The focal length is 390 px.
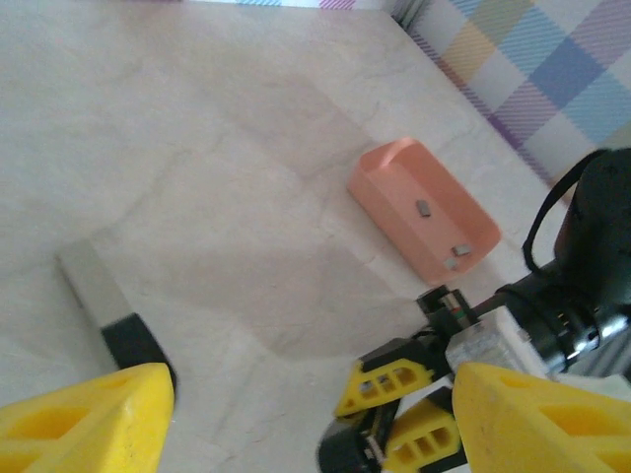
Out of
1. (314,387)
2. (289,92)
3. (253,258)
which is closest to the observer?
(314,387)

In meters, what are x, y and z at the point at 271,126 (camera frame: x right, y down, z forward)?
(-0.049, -0.142, 0.493)

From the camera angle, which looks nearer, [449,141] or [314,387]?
[314,387]

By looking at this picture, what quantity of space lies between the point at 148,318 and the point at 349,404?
180 millimetres

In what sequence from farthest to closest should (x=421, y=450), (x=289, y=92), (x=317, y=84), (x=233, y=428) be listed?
1. (x=317, y=84)
2. (x=289, y=92)
3. (x=233, y=428)
4. (x=421, y=450)

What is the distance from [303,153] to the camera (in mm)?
488

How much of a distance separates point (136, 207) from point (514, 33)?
29.40 inches

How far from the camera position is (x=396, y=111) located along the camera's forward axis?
2.056 feet

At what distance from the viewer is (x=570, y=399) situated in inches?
2.78

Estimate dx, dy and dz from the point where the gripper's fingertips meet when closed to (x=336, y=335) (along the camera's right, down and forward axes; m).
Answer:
(0.025, 0.059, 0.279)

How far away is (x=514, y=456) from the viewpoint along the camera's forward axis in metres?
0.068

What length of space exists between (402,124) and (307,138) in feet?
0.625

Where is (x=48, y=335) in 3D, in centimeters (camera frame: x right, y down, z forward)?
(-19.2, 7.2, 28.1)

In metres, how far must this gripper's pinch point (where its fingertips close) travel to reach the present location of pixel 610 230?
0.162

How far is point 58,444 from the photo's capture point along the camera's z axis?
58 millimetres

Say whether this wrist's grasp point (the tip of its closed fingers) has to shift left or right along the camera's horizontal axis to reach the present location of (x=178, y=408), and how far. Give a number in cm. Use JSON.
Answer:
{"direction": "left", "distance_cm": 9.9}

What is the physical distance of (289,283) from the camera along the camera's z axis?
1.252ft

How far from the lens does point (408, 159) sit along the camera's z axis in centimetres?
53.3

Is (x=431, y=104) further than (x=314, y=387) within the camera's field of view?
Yes

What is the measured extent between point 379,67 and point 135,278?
558 mm

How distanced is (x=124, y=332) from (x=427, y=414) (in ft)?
0.644

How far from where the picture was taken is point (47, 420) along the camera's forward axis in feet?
0.230

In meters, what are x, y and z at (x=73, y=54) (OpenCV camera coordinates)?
(-0.266, -0.206, 0.430)

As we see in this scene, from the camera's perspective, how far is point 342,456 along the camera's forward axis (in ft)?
0.601

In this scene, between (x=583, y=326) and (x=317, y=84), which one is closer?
(x=583, y=326)

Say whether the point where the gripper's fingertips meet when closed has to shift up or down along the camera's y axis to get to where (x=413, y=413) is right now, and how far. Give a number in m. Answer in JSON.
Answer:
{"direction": "down", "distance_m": 0.073}

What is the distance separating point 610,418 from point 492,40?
0.864 metres
